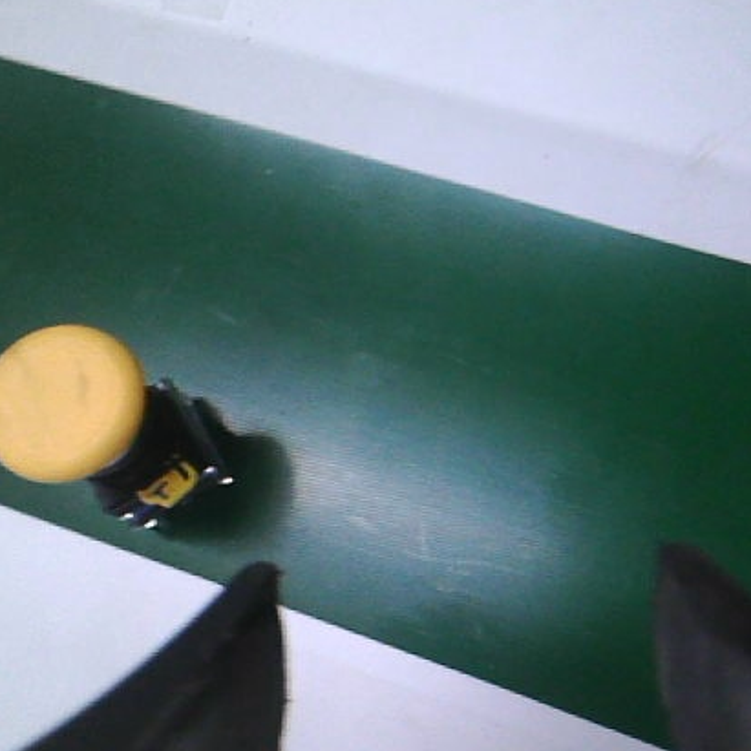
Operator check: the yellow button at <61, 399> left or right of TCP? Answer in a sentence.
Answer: To line up with the yellow button at <61, 399>, the gripper must shift left.
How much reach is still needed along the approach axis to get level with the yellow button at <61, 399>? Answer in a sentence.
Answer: The along-axis distance from the fingertips to the yellow button at <61, 399> works out to 9.2 cm.
